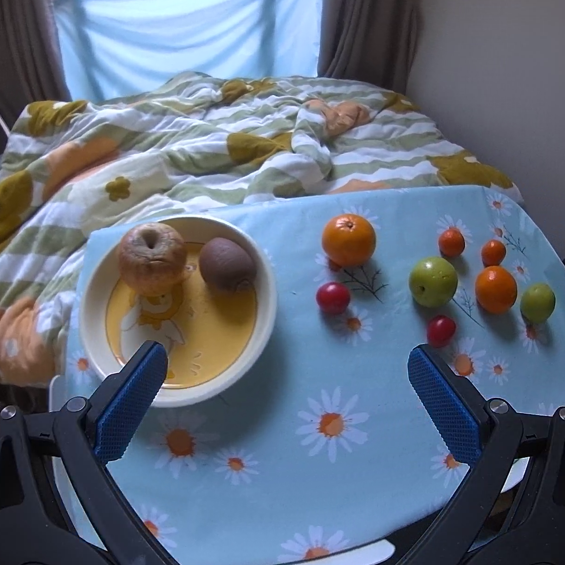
Which way should I push the red tomato at (333, 295) to get it farther from the apple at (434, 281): left or right, from the camera's view?
(A) right (B) left
Answer:
B
If the picture were mirrored horizontally, on which side of the red tomato at (333, 295) would the apple show up, left or right?
(A) left (B) right
Answer:
A
